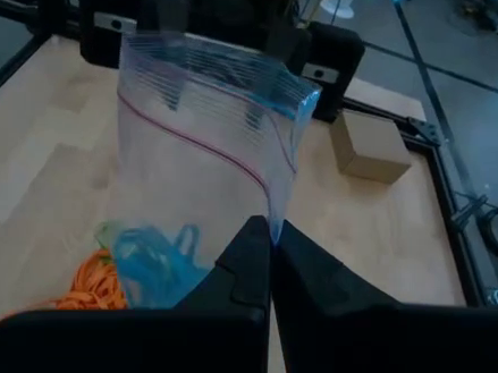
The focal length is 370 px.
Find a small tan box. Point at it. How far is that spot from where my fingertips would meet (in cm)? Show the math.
Where the fingertips would meet: pixel (266, 232), depth: about 10.9 cm
Small tan box: pixel (370, 151), depth: about 59.1 cm
Forward = object depth - fingertip depth = 59.1 - 10.9 = 48.2 cm
Right of the fingertips: about 21.5 cm
Down from the fingertips: about -4.8 cm
Straight-line distance = sqrt(forward^2 + right^2 + down^2) = sqrt(48.2^2 + 21.5^2 + (-4.8)^2) = 53.0 cm
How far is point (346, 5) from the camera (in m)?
3.34
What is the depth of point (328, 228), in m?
0.53
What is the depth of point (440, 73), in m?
2.93
